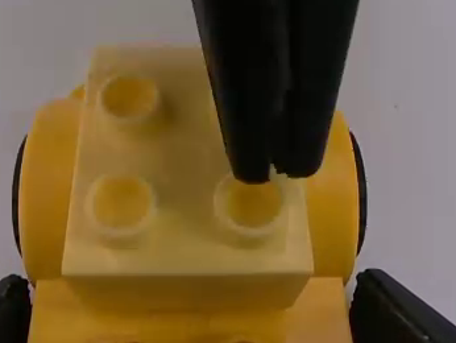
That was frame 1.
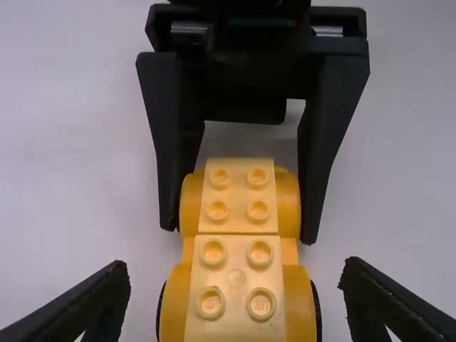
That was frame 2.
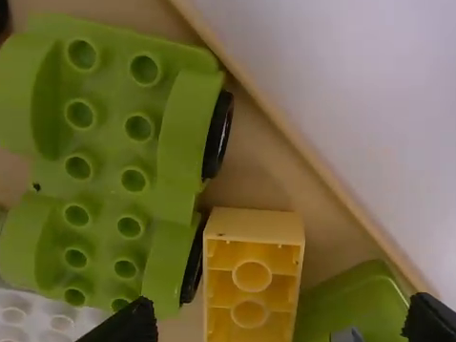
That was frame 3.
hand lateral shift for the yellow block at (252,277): 0.4 inches left
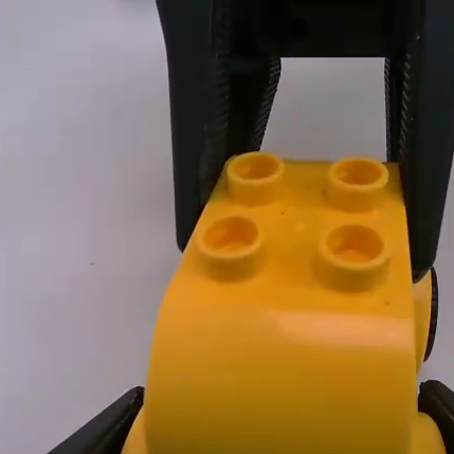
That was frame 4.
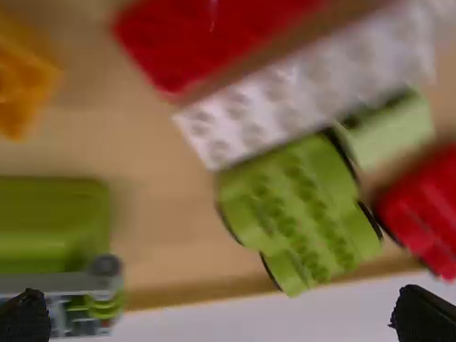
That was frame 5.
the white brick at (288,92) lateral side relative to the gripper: Right
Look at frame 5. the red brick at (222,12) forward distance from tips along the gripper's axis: 2.4 inches
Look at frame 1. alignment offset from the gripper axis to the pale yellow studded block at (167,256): 0.1 inches left; 1.1 inches up
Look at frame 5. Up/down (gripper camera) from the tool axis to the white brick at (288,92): Up
